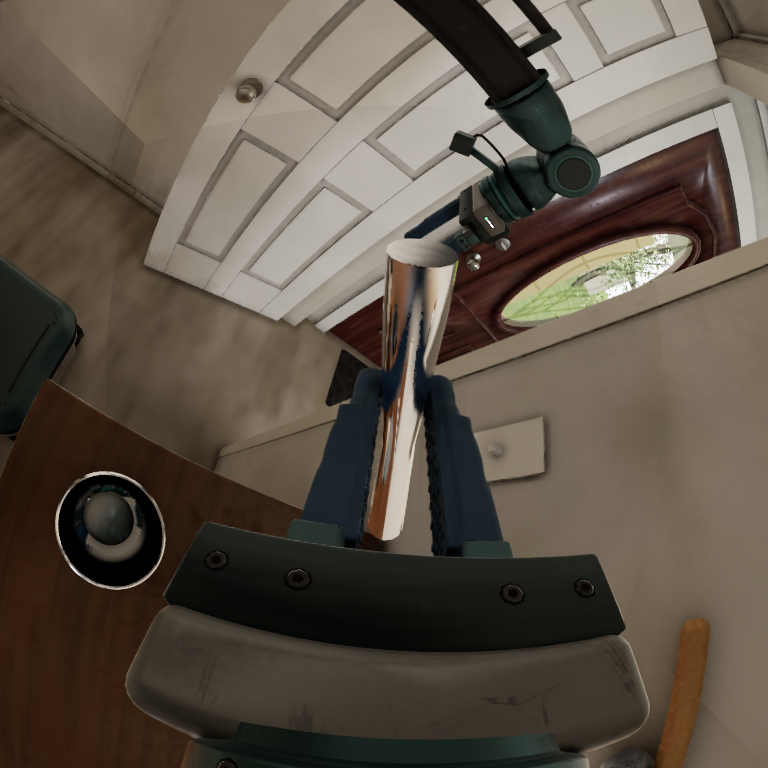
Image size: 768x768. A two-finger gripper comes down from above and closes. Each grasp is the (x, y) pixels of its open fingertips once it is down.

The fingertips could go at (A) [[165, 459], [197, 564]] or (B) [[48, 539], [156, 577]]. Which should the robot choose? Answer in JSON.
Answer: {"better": "B", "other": "misses"}

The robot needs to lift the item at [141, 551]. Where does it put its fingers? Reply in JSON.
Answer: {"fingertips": [[71, 571], [119, 463]]}

